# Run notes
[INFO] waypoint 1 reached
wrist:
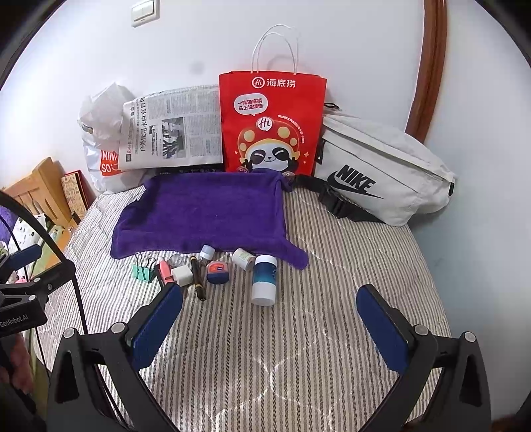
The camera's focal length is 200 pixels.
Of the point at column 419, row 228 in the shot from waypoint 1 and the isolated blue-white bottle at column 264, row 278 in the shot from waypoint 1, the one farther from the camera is the point at column 419, row 228 in the shot from waypoint 1.
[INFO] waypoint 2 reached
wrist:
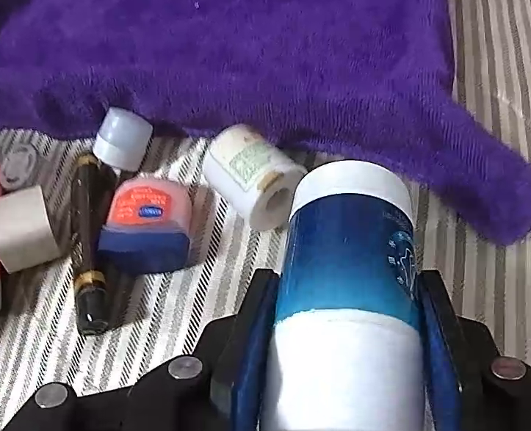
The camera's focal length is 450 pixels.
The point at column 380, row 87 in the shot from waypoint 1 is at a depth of 0.415 m.
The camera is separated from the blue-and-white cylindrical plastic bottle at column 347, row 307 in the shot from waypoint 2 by 0.092 m.
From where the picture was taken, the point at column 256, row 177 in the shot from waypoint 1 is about 0.480 m away.
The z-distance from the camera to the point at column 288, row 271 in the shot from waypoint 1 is 0.344 m.
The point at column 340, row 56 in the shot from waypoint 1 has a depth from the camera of 0.365 m.
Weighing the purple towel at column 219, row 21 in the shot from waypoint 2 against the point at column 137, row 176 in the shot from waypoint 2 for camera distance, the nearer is the point at column 137, row 176 in the shot from waypoint 2.
